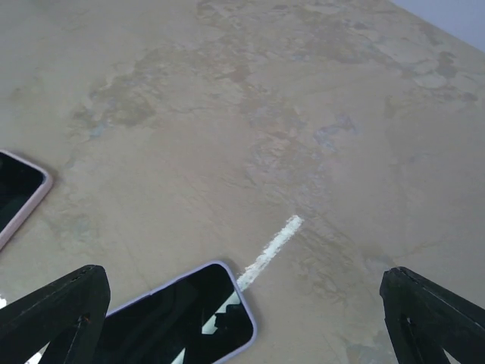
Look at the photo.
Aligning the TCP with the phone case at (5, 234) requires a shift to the left.
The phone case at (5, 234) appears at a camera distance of 27.0 cm.
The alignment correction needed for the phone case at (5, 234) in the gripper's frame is 22.1 cm left and 9.1 cm down.
